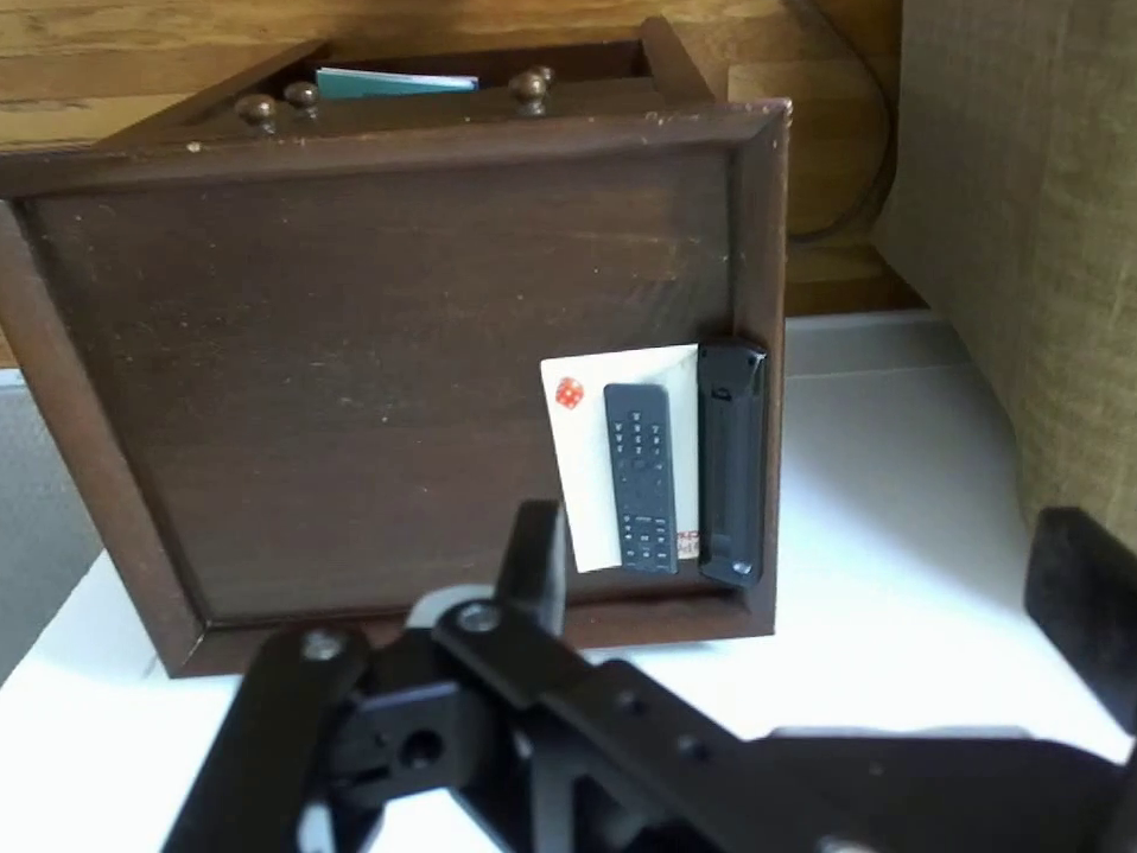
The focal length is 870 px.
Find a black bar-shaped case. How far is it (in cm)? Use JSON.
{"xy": [731, 463], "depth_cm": 61.6}
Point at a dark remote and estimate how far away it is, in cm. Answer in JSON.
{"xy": [640, 472], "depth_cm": 62.6}
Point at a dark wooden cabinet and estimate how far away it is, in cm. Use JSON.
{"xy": [312, 392], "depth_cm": 62.2}
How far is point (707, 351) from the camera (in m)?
0.586
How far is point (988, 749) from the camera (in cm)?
9.4
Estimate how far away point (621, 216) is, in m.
0.560
